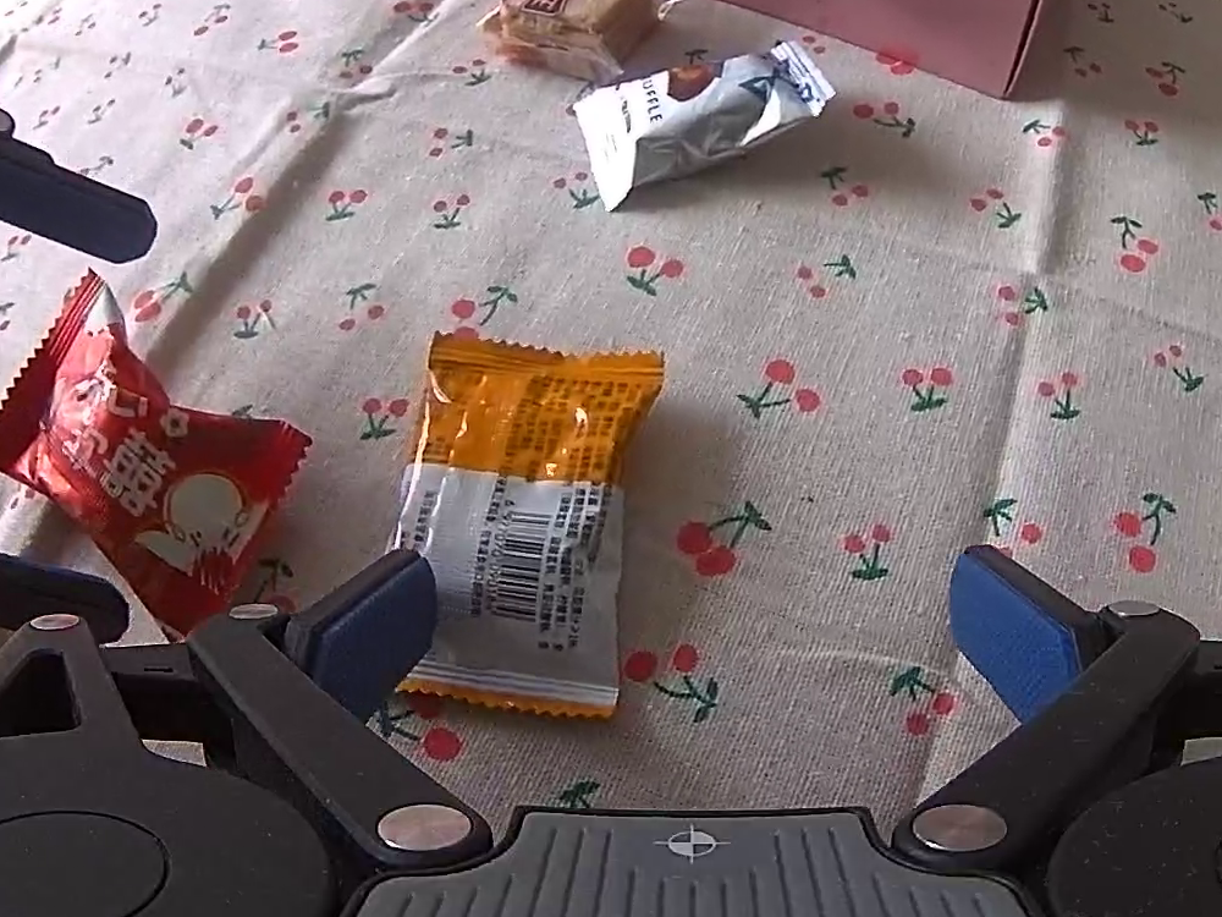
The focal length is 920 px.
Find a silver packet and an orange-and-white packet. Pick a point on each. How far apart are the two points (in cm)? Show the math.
Silver packet: pixel (692, 121), depth ≈ 21.7 cm
Orange-and-white packet: pixel (519, 512), depth ≈ 16.1 cm
Difference across the image ≈ 8.9 cm
Depth difference = 21.7 − 16.1 = 5.6 cm
Distance = √(difference across the image² + depth difference²) = √(8.9² + 5.6²) = 10.5 cm
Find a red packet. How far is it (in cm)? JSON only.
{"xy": [142, 462], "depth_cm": 15.4}
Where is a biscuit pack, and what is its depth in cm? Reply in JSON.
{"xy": [576, 5], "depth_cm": 23.9}
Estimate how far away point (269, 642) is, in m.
0.086
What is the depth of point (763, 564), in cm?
16.8
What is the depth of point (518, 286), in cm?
20.8
